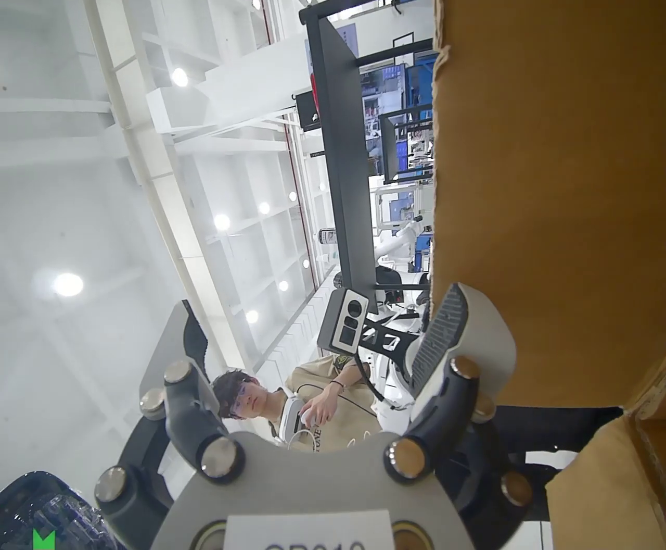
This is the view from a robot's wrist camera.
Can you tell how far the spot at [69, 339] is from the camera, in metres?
3.420 m

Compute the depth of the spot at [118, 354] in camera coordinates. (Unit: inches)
157.3 in

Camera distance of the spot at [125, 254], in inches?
160.9 in

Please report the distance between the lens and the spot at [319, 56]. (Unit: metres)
0.476 m

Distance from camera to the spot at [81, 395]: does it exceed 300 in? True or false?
false

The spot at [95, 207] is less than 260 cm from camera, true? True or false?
false

